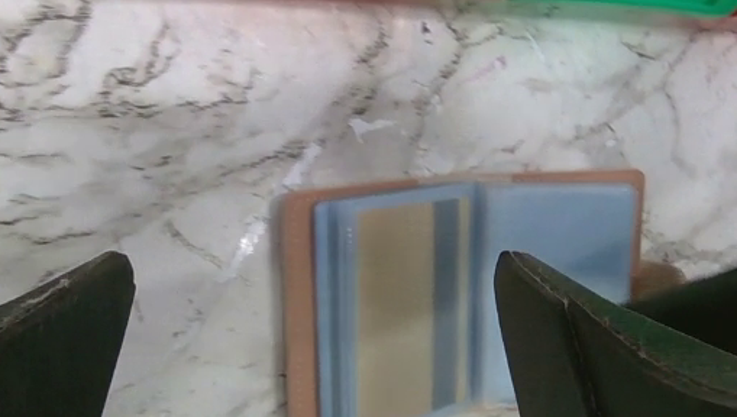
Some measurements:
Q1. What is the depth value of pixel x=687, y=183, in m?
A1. The camera is 0.328 m from pixel x=687, y=183.

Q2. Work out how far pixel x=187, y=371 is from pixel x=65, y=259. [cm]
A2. Somewhere around 5.7 cm.

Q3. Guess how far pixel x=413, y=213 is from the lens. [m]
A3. Around 0.238 m.

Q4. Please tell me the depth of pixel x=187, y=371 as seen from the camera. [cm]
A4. Pixel x=187, y=371 sits about 21.6 cm away.

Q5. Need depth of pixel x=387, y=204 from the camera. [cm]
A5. About 23.1 cm from the camera.

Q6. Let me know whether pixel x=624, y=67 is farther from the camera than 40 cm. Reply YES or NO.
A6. NO

